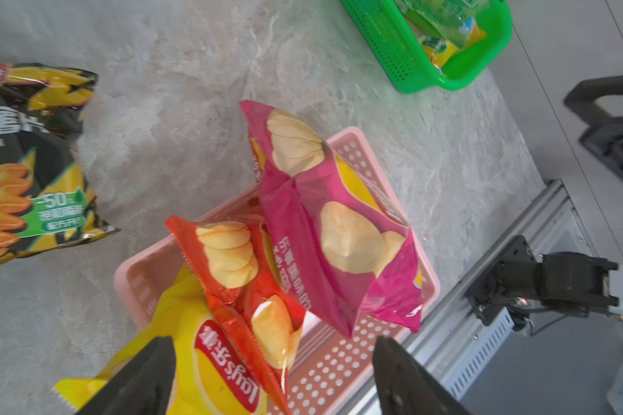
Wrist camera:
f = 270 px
From where the fingers are now, what move reaches the glossy yellow chip bag at pixel 217,392? Give all three directions.
left: 4.3 cm, then down: 12.7 cm, then forward: 5.5 cm

